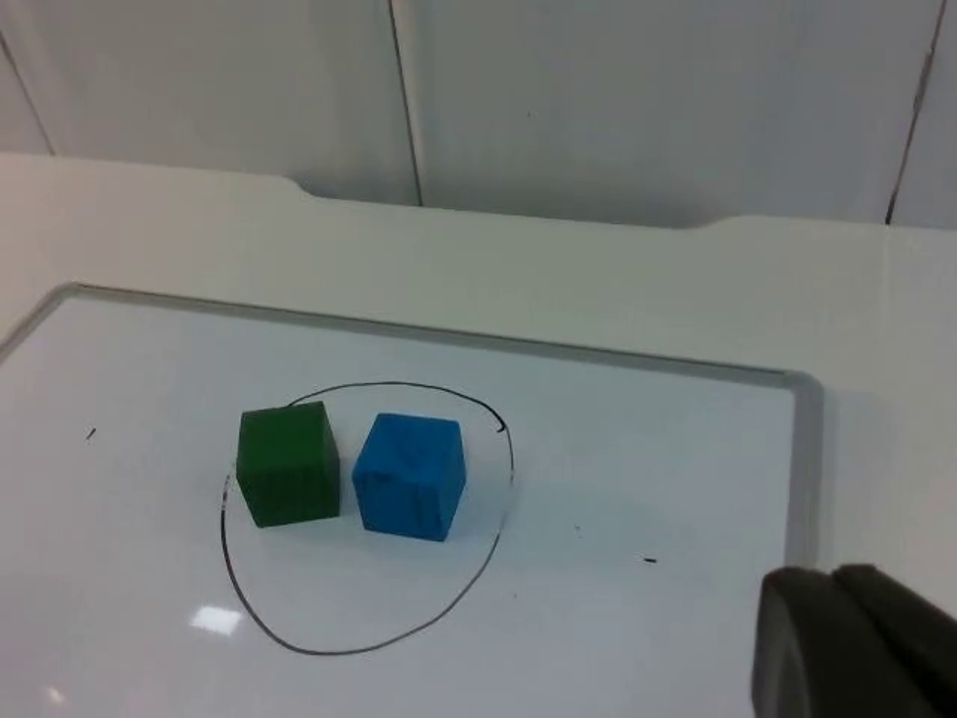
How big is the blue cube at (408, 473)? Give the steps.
Actual span ≈ 6.8 cm
Opposite edges: (401, 534), (416, 417)
Span in pixels = sqrt((416 - 401)^2 + (534 - 417)^2) = 118 px
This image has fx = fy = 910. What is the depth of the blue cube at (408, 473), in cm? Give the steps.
Distance = focal length * actual span / span in pixels = 910 * 6.8 / 118 = 52.4 cm
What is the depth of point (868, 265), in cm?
69.1
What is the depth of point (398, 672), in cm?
46.1
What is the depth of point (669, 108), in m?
0.715
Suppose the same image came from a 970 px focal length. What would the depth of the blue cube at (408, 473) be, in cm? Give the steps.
Distance = focal length * actual span / span in pixels = 970 * 6.8 / 118 = 55.9 cm
